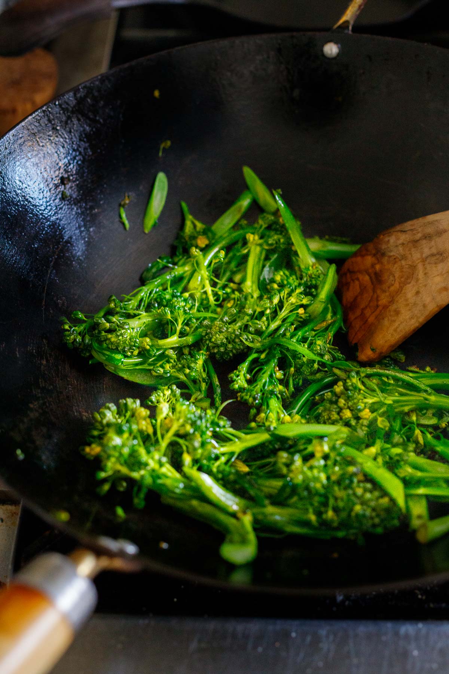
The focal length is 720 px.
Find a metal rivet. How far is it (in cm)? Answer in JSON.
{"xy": [118, 546], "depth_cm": 28.6}
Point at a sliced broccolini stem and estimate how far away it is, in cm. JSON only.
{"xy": [224, 524], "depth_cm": 33.6}
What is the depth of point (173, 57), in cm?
48.2
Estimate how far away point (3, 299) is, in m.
0.396
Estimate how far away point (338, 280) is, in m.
0.466
